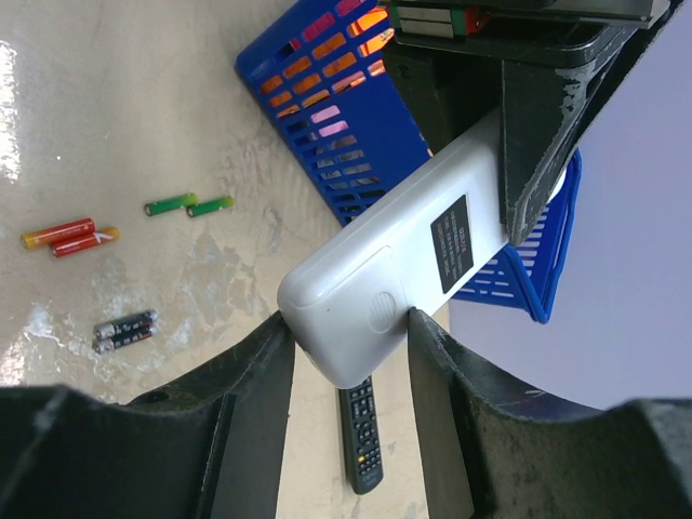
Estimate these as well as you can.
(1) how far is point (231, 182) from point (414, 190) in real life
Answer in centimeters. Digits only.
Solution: 31
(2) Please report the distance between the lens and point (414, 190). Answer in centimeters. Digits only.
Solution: 13
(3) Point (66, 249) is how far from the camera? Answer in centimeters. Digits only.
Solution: 29
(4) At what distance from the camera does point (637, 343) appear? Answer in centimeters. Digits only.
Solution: 55
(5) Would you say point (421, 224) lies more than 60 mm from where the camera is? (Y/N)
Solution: Y.
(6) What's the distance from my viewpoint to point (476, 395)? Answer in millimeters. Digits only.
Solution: 72
